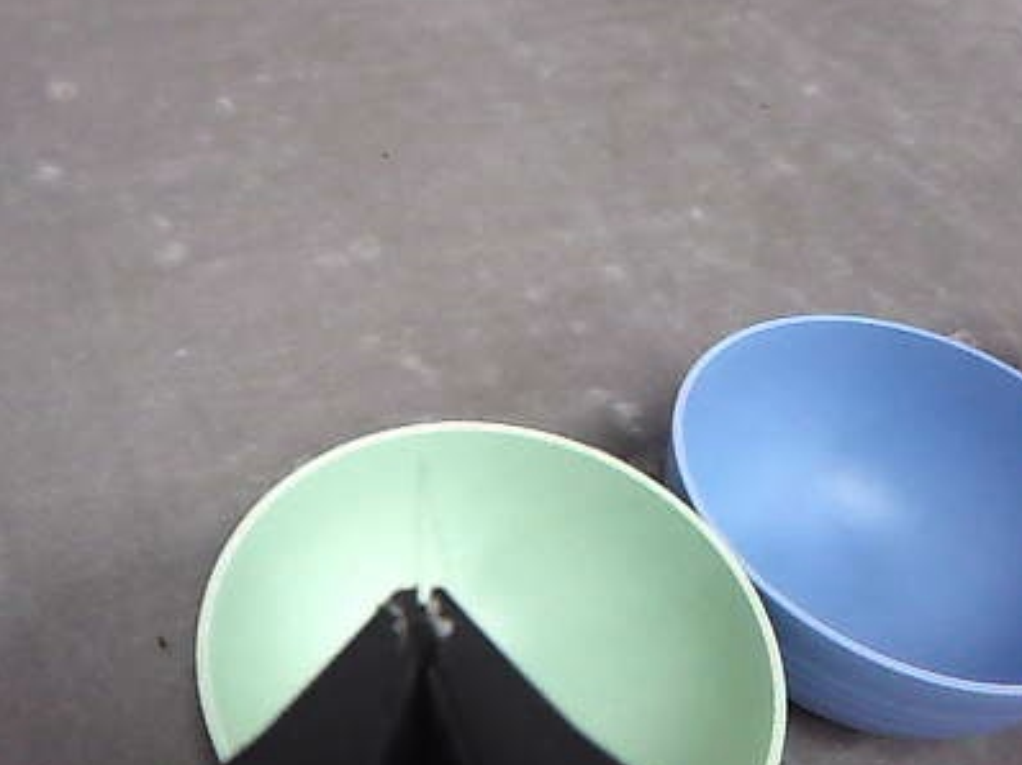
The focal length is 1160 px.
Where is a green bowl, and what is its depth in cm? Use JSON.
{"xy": [581, 563], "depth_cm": 36.0}
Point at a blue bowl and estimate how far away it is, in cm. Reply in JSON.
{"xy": [956, 558], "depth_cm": 40.6}
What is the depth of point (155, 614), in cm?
38.2
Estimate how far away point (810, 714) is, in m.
0.380
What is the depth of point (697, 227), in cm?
56.7
